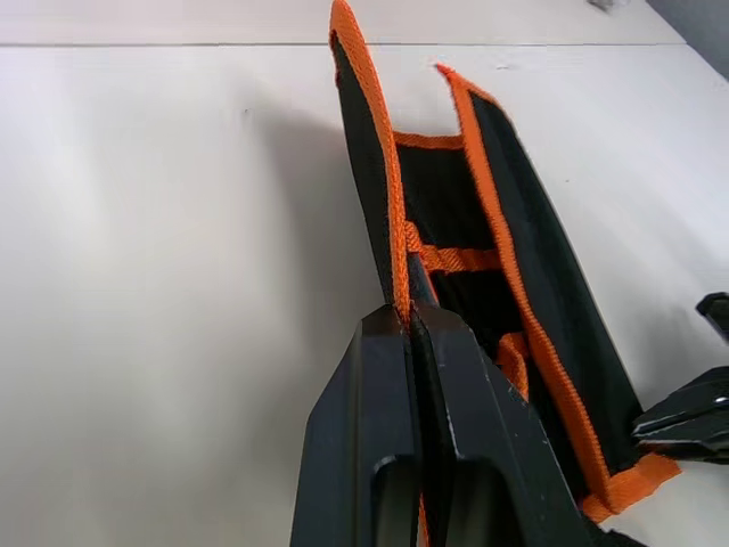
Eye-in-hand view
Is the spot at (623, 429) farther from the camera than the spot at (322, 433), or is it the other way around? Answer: The spot at (623, 429).
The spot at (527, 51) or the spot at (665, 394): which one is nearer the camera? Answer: The spot at (665, 394).
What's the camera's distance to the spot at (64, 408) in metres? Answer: 0.103 meters.
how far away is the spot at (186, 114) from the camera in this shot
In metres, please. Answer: 0.162 meters.
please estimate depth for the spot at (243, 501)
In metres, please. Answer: 0.109 meters.
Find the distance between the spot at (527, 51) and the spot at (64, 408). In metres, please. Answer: 0.340 meters.
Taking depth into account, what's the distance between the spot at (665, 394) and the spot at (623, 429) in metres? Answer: 0.049 meters.
